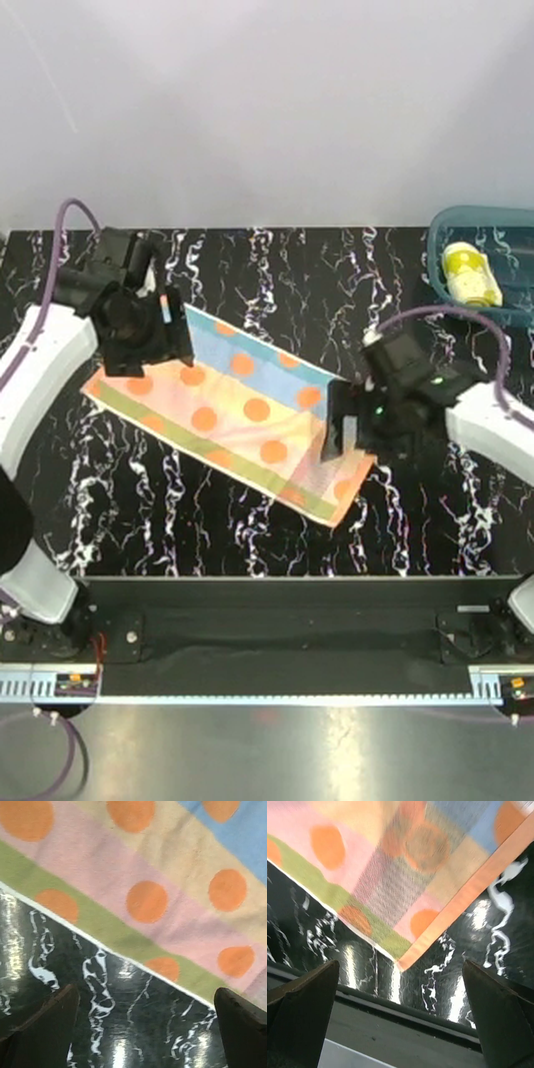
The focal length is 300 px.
Distance from the fingertips to the orange towel at column 157, row 867: 17.5 centimetres.
